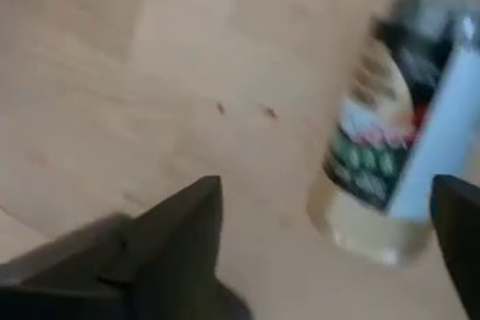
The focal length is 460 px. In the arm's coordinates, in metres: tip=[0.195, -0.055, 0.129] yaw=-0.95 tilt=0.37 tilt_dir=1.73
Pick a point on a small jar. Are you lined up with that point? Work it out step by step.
Small jar: pixel (413, 141)
Where the gripper would land: (370, 128)
Offset right in the image ≈ 0.016 m
Offset up in the image ≈ -0.005 m
Image right, in the arm's axes = (cos(yaw), sin(yaw)) = (cos(-0.95), sin(-0.95)) = (0.582, -0.813)
Image up, in the arm's axes = (-sin(yaw), cos(yaw)) = (0.813, 0.582)
Move = offset right × image right + offset up × image up = 0.016 × (0.582, -0.813) + (-0.005) × (0.813, 0.582) = (0.005, -0.016) m
Goal = tip + move = (0.195, -0.055) + (0.005, -0.016) = (0.200, -0.071) m
Length of the move = √(0.005² + (-0.016)²) = 0.017 m
Lined up (within 0.02 m)? 0.017 < 0.02, so yes
